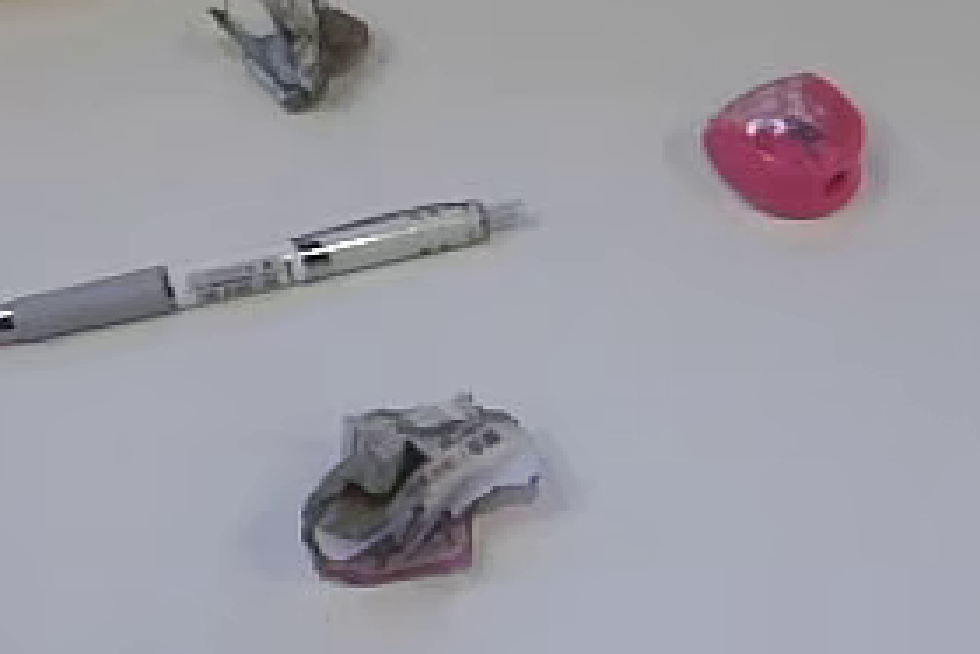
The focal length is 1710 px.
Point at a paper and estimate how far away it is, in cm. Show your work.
Location: (390, 512)
Endpoints: (302, 510), (540, 469)
Size in the image = √((540 - 302)² + (510 - 469)²) = 242 px
True size ≈ 5.5 cm
Depth = focal length × true size / size in the image = 1710 × 5.5 / 242 = 38.9 cm
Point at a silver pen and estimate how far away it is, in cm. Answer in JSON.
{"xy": [439, 229], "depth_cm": 45.3}
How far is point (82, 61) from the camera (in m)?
0.51
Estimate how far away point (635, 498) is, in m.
0.41
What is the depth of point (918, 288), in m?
0.44
